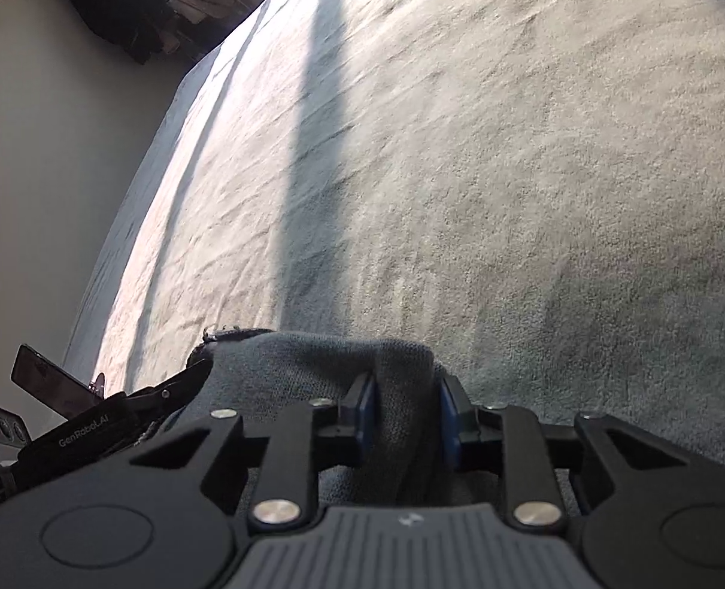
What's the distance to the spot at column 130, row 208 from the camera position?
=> roughly 115.7 centimeters
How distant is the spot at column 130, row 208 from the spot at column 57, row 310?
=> roughly 83.2 centimeters
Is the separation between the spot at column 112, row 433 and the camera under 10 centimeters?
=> no
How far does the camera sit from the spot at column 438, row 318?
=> roughly 17.3 centimeters
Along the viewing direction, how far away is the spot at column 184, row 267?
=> roughly 47.1 centimeters
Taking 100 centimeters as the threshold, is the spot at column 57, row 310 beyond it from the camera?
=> yes
